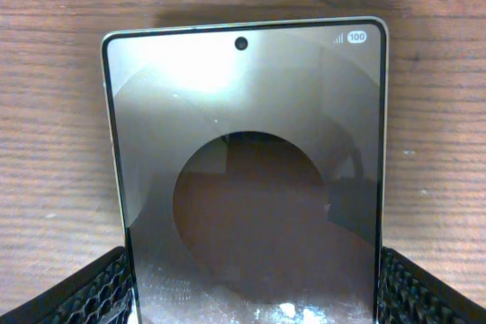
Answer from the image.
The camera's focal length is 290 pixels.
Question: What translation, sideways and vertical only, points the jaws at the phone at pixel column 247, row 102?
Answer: left by 0.1 inches and up by 2.0 inches

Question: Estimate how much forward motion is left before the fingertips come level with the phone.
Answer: 0.5 inches

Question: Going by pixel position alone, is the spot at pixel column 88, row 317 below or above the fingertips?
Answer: below

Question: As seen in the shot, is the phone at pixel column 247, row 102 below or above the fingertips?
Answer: above

